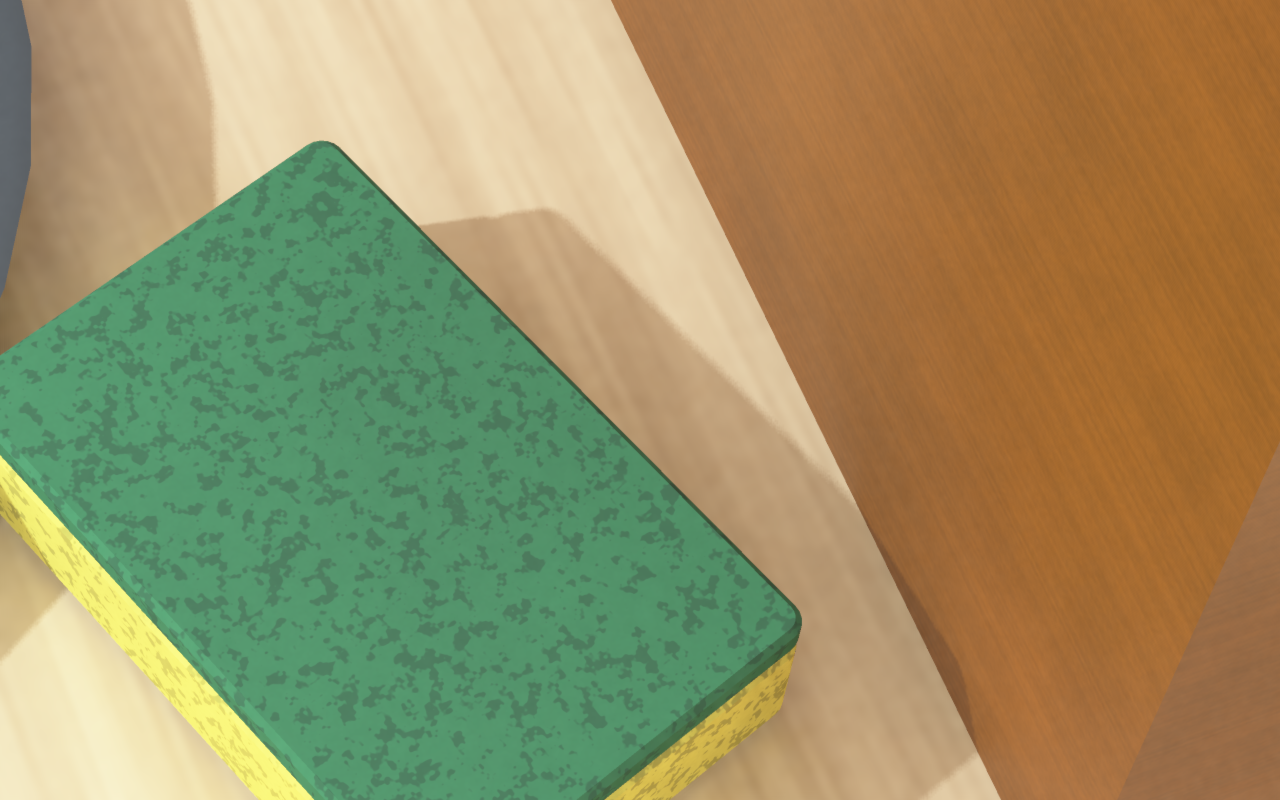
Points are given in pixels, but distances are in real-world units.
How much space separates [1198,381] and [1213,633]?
41 millimetres

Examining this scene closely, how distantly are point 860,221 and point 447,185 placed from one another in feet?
0.287

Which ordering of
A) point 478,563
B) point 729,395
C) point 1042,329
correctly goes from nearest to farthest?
point 1042,329 < point 478,563 < point 729,395

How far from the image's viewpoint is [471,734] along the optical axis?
50.6 centimetres

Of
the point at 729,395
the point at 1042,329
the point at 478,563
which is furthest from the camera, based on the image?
the point at 729,395

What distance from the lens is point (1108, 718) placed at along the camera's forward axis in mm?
486

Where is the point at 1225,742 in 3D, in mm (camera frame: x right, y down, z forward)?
(76, 44, 490)

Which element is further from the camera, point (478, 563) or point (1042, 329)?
point (478, 563)

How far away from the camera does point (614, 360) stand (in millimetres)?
569

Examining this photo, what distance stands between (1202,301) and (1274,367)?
0.052 feet

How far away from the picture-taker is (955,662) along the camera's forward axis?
539 mm

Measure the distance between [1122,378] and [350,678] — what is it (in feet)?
0.397

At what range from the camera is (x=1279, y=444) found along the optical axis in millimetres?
410

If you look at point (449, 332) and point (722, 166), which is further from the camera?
point (722, 166)

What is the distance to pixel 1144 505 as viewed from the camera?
17.80 inches

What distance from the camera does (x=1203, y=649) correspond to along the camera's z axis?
1.497 ft

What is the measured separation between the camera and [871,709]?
1.784ft

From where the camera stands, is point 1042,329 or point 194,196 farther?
point 194,196

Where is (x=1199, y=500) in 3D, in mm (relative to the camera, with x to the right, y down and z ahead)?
(64, 12, 436)

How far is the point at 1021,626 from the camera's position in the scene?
19.97 inches

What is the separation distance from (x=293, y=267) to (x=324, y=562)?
47 mm

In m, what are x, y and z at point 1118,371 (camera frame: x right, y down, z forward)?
(0.056, -0.003, 0.447)

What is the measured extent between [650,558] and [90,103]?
4.98 inches
